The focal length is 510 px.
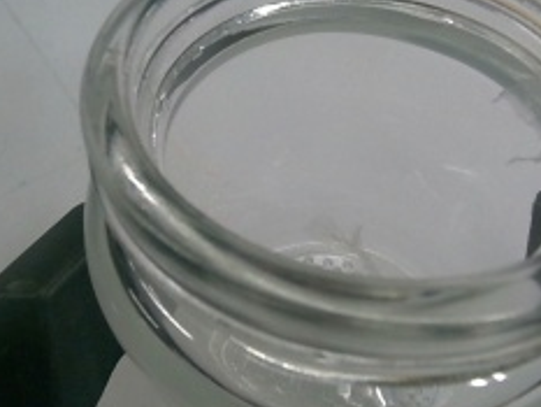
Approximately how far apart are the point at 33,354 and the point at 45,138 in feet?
0.75

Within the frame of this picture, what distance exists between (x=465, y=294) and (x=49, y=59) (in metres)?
0.31

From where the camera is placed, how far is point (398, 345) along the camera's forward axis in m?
0.07

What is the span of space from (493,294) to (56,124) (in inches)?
10.27

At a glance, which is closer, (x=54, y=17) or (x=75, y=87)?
(x=75, y=87)

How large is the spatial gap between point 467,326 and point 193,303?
0.04m

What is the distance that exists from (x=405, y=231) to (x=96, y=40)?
233 mm

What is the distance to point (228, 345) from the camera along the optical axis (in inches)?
2.82

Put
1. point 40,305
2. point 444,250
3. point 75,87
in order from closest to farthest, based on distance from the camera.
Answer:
point 40,305 < point 444,250 < point 75,87

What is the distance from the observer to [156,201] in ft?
0.25

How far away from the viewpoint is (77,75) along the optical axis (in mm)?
305

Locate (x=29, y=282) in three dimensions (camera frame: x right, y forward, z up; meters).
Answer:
(-0.032, 0.068, -0.010)

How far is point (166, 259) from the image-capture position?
73 millimetres

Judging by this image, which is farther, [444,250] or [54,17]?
[54,17]

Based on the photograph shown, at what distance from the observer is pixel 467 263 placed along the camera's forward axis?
19.7cm

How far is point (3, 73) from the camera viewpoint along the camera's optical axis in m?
0.31

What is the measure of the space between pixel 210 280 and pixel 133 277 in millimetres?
14

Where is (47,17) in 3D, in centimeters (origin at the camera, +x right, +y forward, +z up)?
(-15.2, 34.8, 12.7)

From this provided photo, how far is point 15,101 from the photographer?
29.4 cm

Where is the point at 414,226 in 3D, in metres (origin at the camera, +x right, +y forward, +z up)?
(0.061, 0.210, -0.010)

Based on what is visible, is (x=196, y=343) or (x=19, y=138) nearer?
(x=196, y=343)

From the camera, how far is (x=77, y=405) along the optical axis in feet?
0.24

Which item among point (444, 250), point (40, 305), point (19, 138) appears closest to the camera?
point (40, 305)
